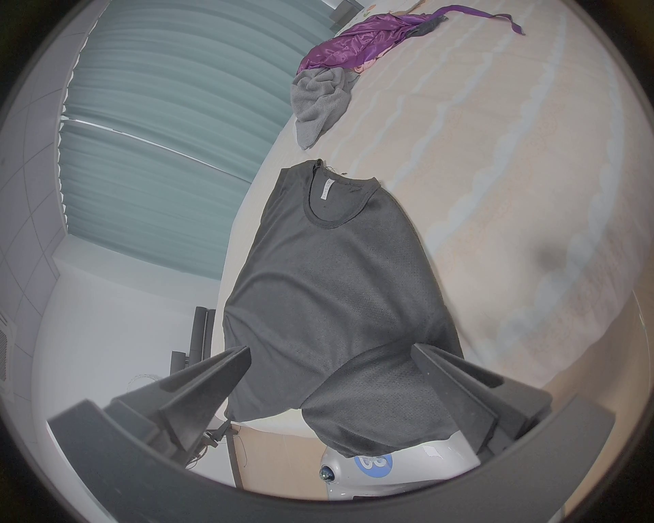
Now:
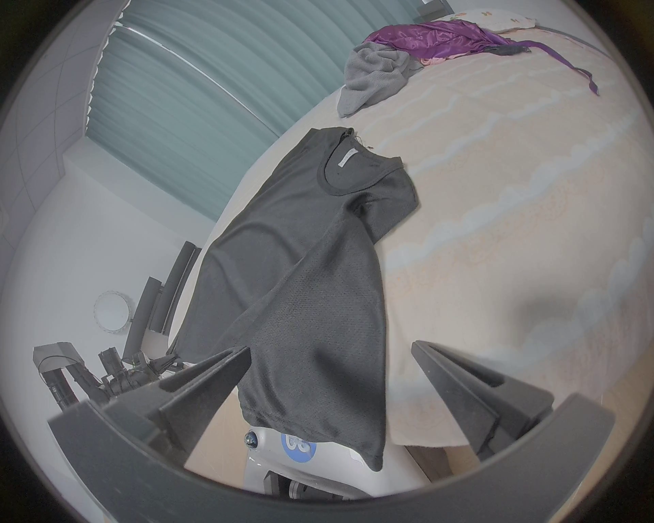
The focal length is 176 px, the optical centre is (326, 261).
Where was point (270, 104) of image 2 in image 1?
[232, 155]
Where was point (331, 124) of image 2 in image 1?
[298, 159]
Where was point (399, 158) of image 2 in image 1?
[374, 179]
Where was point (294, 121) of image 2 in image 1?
[259, 164]
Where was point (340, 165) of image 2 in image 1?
[323, 198]
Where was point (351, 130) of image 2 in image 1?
[319, 161]
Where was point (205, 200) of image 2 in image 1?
[202, 263]
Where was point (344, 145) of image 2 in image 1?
[319, 178]
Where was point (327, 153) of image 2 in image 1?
[306, 189]
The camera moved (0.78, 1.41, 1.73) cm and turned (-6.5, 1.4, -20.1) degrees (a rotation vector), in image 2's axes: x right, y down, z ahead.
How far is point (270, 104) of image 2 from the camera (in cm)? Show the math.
In image 1: (232, 155)
Lens distortion: too large to triangulate
Depth ~ 114.5 cm
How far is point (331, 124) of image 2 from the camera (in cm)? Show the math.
In image 1: (298, 159)
Lens distortion: too large to triangulate
Depth ~ 37.5 cm
